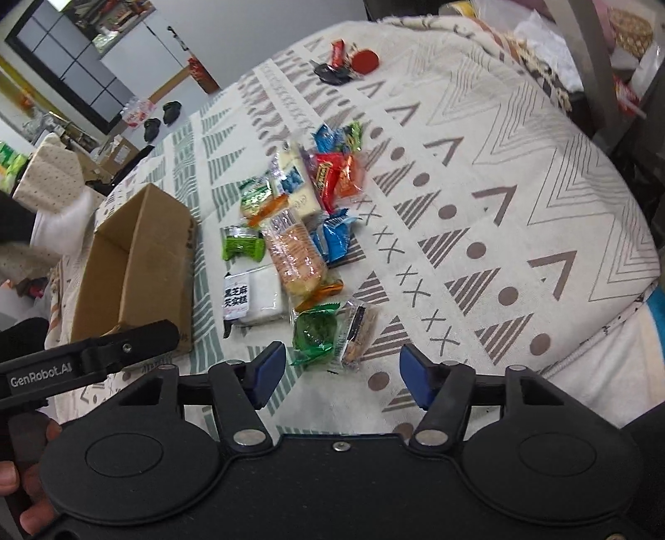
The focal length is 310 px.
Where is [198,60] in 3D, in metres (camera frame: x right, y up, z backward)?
(-0.708, 1.060, -1.156)

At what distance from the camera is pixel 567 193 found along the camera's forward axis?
0.699 ft

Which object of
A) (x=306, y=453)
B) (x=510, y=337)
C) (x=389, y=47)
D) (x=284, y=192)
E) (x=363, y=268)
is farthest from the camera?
(x=389, y=47)

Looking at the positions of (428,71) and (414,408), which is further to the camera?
(428,71)

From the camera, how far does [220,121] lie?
50.0 centimetres

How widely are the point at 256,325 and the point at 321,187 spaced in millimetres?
156

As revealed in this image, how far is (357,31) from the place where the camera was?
0.44 meters

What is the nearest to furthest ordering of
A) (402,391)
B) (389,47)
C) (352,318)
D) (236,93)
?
(402,391) < (352,318) < (389,47) < (236,93)

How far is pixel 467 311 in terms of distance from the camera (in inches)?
8.87

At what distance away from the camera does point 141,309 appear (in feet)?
0.84

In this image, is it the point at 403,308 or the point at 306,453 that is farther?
the point at 403,308

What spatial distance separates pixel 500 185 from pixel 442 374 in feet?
0.74

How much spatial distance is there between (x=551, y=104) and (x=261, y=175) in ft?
1.19

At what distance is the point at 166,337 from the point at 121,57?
9.392 feet

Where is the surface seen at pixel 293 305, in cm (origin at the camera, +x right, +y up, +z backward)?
(-4.4, -3.0, -28.7)

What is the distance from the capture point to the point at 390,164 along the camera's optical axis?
310 millimetres

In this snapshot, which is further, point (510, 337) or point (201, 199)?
point (201, 199)

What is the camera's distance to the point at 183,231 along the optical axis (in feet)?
1.16

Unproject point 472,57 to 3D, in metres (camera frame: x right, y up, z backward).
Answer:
(0.161, 0.264, -0.285)

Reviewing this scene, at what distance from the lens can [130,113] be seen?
1.86 meters

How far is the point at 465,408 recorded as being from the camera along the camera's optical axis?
0.07 m

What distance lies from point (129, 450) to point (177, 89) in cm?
284.0

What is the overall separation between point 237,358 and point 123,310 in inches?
4.84
